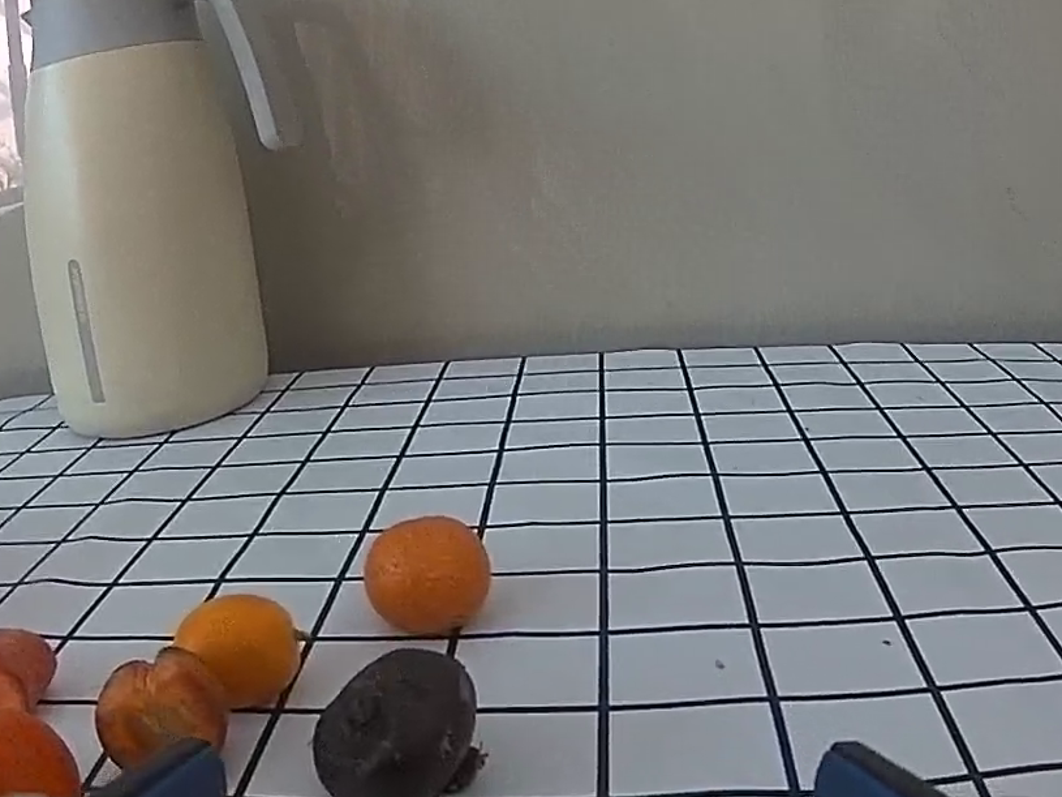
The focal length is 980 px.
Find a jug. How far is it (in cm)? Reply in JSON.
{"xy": [140, 232], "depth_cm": 47.3}
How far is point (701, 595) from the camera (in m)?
0.317
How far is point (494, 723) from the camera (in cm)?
26.3
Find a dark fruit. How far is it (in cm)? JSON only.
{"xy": [392, 744], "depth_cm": 21.8}
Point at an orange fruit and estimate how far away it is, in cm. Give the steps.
Pixel: (429, 568)
Edge pixels: (364, 576), (490, 576)
Span in pixels = 490 - 364 = 126 px
Physical span ≈ 3.9 cm
Distance from the camera = focal length * physical span / span in pixels = 980 * 3.9 / 126 = 30.3 cm
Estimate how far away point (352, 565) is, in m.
0.358
